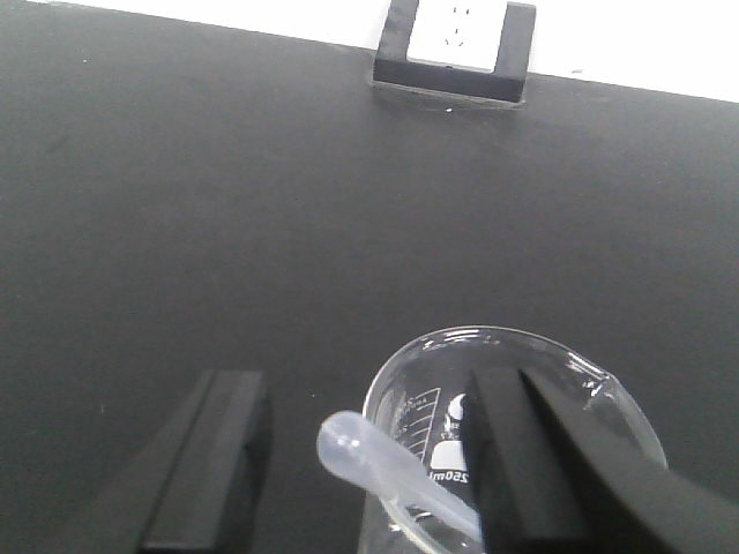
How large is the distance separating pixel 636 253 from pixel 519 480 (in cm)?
32.7

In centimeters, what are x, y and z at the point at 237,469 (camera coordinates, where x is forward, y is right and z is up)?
(8.6, -2.0, -3.1)

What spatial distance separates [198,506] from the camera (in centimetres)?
7.8

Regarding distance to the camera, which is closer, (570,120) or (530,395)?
(530,395)

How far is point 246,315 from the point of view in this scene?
299 millimetres

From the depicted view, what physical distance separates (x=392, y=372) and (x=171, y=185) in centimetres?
28.6

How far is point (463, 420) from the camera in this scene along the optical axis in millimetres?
116

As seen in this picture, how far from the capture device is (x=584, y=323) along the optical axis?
1.031 feet

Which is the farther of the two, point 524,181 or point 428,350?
point 524,181

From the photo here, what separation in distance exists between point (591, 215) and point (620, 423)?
0.880 feet

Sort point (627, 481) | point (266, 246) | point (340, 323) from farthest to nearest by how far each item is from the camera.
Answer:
1. point (266, 246)
2. point (340, 323)
3. point (627, 481)

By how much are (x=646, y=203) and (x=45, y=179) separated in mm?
422

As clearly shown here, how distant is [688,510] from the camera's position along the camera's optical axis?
0.244ft

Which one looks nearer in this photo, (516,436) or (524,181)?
(516,436)

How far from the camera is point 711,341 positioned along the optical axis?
0.310 meters

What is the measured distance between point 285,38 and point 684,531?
64.6cm

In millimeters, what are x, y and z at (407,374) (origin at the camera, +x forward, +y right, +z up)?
(163, 11, -33)

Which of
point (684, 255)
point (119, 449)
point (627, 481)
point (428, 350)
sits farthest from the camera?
point (684, 255)

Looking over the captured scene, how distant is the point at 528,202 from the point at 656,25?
0.292m

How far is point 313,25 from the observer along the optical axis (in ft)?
2.076

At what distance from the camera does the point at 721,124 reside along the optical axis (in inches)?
21.43

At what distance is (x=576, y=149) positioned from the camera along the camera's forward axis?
48.1 centimetres

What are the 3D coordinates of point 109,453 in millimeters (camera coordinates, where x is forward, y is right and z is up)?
(231, -105, -78)
